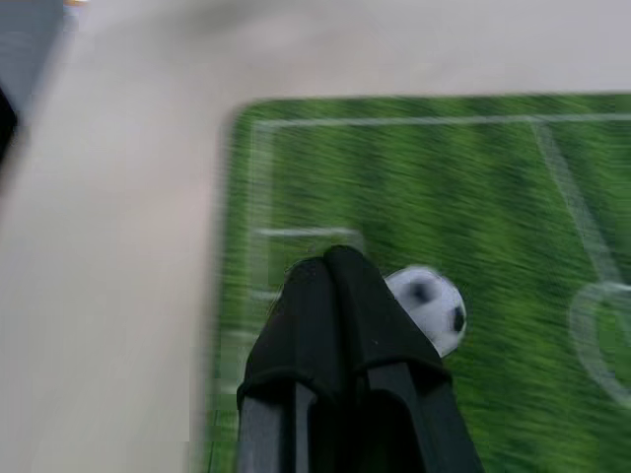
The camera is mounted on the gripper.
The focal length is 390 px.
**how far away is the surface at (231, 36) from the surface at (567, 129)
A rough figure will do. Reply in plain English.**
15 cm

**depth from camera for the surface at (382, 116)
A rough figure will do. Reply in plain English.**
I'd estimate 15 cm.

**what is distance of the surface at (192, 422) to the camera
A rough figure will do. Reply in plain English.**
Roughly 10 cm.

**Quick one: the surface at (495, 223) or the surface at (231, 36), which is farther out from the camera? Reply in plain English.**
That would be the surface at (231, 36).

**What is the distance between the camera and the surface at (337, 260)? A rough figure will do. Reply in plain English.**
Roughly 9 cm.

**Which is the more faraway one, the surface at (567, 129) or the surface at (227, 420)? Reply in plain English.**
Probably the surface at (567, 129).

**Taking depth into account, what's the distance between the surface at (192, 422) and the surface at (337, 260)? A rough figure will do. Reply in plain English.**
It comes to 6 cm.

